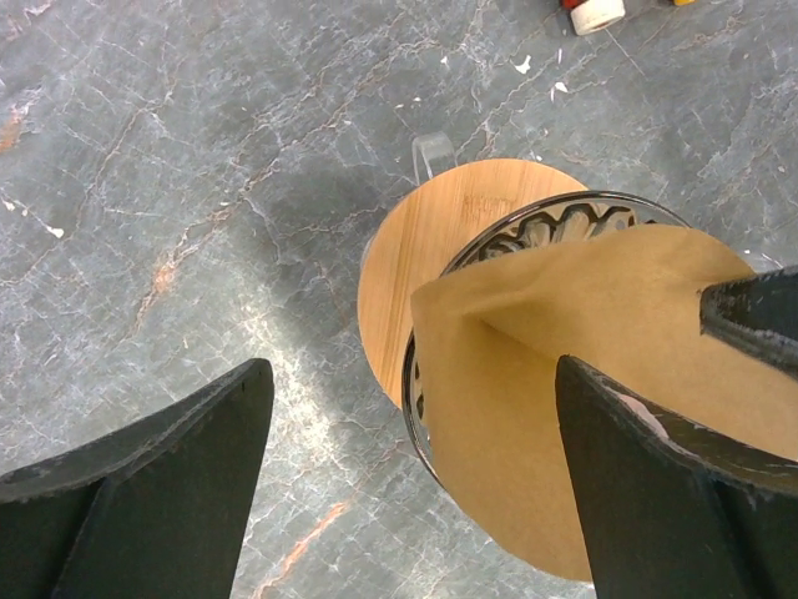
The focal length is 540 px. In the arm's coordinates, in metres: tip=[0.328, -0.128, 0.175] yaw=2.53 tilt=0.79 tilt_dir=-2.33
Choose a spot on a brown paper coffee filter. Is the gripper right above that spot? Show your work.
Brown paper coffee filter: pixel (595, 300)
Going straight down, the gripper lands at: (387, 330)
Error right in the picture ≈ 0.046 m
Error up in the picture ≈ 0.019 m
Picture right, in the arm's axes = (cos(yaw), sin(yaw)) = (cos(2.53), sin(2.53)) = (-0.819, 0.574)
Picture up, in the arm's axes = (-sin(yaw), cos(yaw)) = (-0.574, -0.819)
Move = error right × picture right + error up × picture up = 0.046 × (-0.819, 0.574) + 0.019 × (-0.574, -0.819) = (-0.049, 0.011) m
Target = tip + move = (0.328, -0.128) + (-0.049, 0.011) = (0.279, -0.117) m
Distance to move = √((-0.049)² + 0.011²) = 0.050 m
Lined up (within 0.02 m)? 0.050 ≥ 0.02, so no
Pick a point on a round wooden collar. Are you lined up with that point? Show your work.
Round wooden collar: pixel (481, 190)
Going straight down, the gripper lands at: (387, 330)
Error right in the picture ≈ 0.038 m
Error up in the picture ≈ 0.056 m
Picture right, in the arm's axes = (cos(yaw), sin(yaw)) = (cos(2.53), sin(2.53)) = (-0.819, 0.574)
Picture up, in the arm's axes = (-sin(yaw), cos(yaw)) = (-0.574, -0.819)
Move = error right × picture right + error up × picture up = 0.038 × (-0.819, 0.574) + 0.056 × (-0.574, -0.819) = (-0.063, -0.024) m
Target = tip + move = (0.328, -0.128) + (-0.063, -0.024) = (0.265, -0.152) m
Distance to move = √((-0.063)² + (-0.024)²) = 0.067 m
Lined up (within 0.02 m)? 0.067 ≥ 0.02, so no
